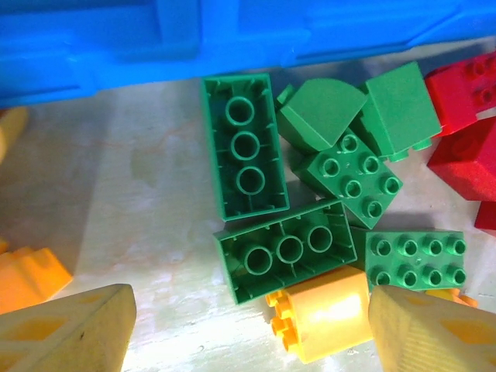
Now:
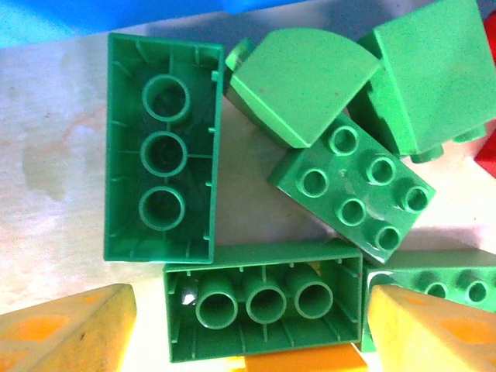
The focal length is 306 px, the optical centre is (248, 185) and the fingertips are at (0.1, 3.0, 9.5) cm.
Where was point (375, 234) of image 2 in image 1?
[367, 205]
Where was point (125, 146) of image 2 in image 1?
[215, 145]
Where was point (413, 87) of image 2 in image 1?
[388, 113]
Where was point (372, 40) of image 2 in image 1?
[364, 86]
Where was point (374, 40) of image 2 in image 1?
[365, 86]
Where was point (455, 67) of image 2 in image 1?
[410, 103]
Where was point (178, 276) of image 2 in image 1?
[229, 242]
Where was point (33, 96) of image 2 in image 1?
[140, 115]
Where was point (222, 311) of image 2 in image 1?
[262, 261]
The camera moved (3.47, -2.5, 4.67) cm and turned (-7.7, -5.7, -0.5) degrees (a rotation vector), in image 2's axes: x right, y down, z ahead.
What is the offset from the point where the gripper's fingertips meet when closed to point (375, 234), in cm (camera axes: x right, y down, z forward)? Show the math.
In image 1: (367, 205)
Lens distortion: small
Corrected for the turn = (367, 205) rotated by (7.7, 5.7, 0.5) degrees = (404, 165)
Disparity in y = 165 − 234 = -69 px
Pixels from centre = 165 − 185 = -20 px
Depth = (focal length × move down − pixels from centre × move ahead) / disparity = (306 × (-2.5) − (-20) × 4.67) / (-69) = (-765 − (-93.4)) / (-69) = -671.6 / (-69) = 9.7 cm
Right of the camera = (x − centre x) × depth / focal length = (375 − 248) × 9.7 / 306 = 4.0 cm
Down from the camera = (y − centre y) × depth / focal length = (234 − 185) × 9.7 / 306 = 1.6 cm
Offset = (right, down, depth) − fingertips = (4.0, 1.6, 9.7) − (0.1, 3.0, 9.5) = (3.9, -1.4, 0.2) cm
Would closing now pinch that exact spot? maybe
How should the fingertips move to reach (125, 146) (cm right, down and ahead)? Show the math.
In image 1: (215, 145)
Lens distortion: small
Corrected for the turn = (215, 145) rotated by (7.7, 5.7, 0.5) degrees = (246, 102)
Disparity in x = 246 − 125 = 121 px
Pixels from centre = 246 − 248 = -2 px
Depth = (focal length × move right − pixels from centre × move ahead) / disparity = (306 × 3.47 − (-2) × 4.67) / 121 = (1061.82 − (-9.34)) / 121 = 1071.16 / 121 = 8.9 cm
Right of the camera = (x − centre x) × depth / focal length = (125 − 248) × 8.9 / 306 = -3.6 cm
Down from the camera = (y − centre y) × depth / focal length = (146 − 185) × 8.9 / 306 = -1.1 cm
Offset = (right, down, depth) − fingertips = (-3.6, -1.1, 8.9) − (0.1, 3.0, 9.5) = (-3.7, -4.1, -0.6) cm
Would closing now pinch that exact spot? no
